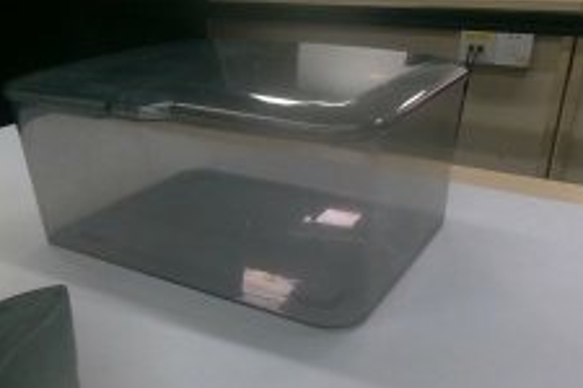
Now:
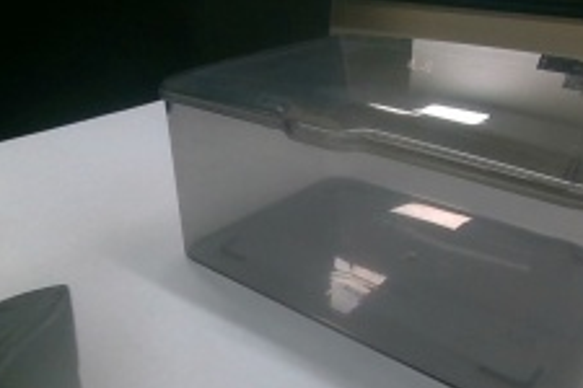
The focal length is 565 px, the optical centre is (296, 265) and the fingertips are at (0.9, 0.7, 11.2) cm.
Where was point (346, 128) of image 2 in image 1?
[152, 103]
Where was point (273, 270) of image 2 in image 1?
[126, 244]
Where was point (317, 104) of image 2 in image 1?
[133, 88]
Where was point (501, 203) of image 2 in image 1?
[298, 163]
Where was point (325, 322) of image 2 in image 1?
[171, 279]
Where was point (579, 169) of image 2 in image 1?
[329, 115]
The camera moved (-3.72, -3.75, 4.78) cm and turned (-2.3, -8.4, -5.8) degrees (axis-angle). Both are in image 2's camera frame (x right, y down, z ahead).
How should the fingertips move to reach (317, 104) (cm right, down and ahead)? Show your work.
In image 1: (133, 88)
Lens distortion: small
Without the rotation = (133, 88) rotated by (2.3, 8.4, 5.8) degrees = (237, 57)
Parallax in x = 237 - 317 = -80 px
Pixels from centre = 237 - 296 = -59 px
Depth = (focal length * move right - pixels from centre * move ahead) / parallax = (565 * (-3.72) - (-59) * 4.78) / (-80) = (-2101.8 - (-282.02)) / (-80) = -1819.78 / (-80) = 22.7 cm
Right of the camera = (x - centre x) * depth / focal length = (317 - 296) * 22.7 / 565 = 0.8 cm
Down from the camera = (y - centre y) * depth / focal length = (104 - 265) * 22.7 / 565 = -6.5 cm
Offset = (right, down, depth) - fingertips = (0.8, -6.5, 22.7) - (0.9, 0.7, 11.2) = (-0.1, -7.2, 11.5) cm
Would closing now pinch that exact spot? no
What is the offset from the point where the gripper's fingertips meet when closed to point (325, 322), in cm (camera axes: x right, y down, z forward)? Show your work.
In image 1: (171, 279)
Lens distortion: small
Without the rotation = (171, 279) rotated by (2.3, 8.4, 5.8) degrees = (256, 248)
Parallax in y = 248 - 322 = -74 px
Pixels from centre = 248 - 265 = -17 px
Depth = (focal length * move down - pixels from centre * move ahead) / parallax = (565 * (-3.75) - (-17) * 4.78) / (-74) = (-2118.75 - (-81.26)) / (-74) = -2037.49 / (-74) = 27.5 cm
Right of the camera = (x - centre x) * depth / focal length = (325 - 296) * 27.5 / 565 = 1.4 cm
Down from the camera = (y - centre y) * depth / focal length = (322 - 265) * 27.5 / 565 = 2.8 cm
Offset = (right, down, depth) - fingertips = (1.4, 2.8, 27.5) - (0.9, 0.7, 11.2) = (0.5, 2.1, 16.3) cm
Would closing now pinch that exact spot? no
